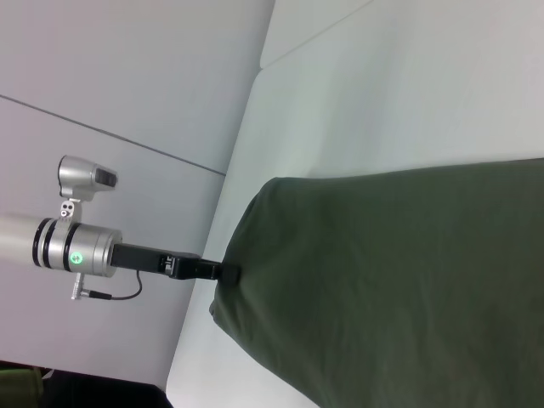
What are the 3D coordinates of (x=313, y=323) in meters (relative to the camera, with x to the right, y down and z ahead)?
(0.035, 0.113, 0.497)

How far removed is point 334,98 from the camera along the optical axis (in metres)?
0.640

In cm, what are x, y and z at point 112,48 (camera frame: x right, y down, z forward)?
(-28.3, -27.1, 89.4)

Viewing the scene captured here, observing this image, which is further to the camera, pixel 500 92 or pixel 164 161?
pixel 164 161

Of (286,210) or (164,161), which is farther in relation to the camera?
(164,161)

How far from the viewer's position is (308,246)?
54.8cm

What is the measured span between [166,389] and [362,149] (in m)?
0.631

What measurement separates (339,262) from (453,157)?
5.82 inches

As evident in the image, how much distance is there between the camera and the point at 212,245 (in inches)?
35.90

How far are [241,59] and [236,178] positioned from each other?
24.9cm

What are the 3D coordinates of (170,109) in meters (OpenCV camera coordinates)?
(-0.194, -0.177, 0.940)

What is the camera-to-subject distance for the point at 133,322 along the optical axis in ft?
3.045

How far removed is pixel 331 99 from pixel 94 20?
47.8 centimetres

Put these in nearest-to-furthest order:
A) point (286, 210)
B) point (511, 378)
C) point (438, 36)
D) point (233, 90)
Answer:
point (511, 378) → point (438, 36) → point (286, 210) → point (233, 90)

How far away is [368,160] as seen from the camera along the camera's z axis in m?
0.530

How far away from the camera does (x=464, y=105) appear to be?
42.4 cm

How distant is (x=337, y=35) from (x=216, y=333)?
1.507 ft

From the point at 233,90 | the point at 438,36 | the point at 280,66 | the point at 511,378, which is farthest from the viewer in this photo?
the point at 233,90

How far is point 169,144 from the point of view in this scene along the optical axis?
3.091 ft

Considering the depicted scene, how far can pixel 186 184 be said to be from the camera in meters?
0.959

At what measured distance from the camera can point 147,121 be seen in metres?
0.924

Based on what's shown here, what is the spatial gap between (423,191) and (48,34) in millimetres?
707
